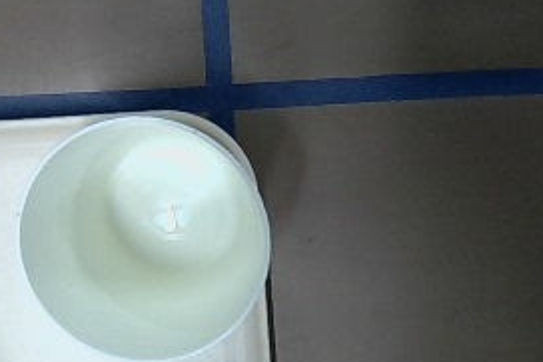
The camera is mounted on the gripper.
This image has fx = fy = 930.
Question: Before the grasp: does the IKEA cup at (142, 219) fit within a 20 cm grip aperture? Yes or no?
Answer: Yes

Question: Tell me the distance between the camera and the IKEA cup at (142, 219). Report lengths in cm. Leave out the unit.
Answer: 36.4

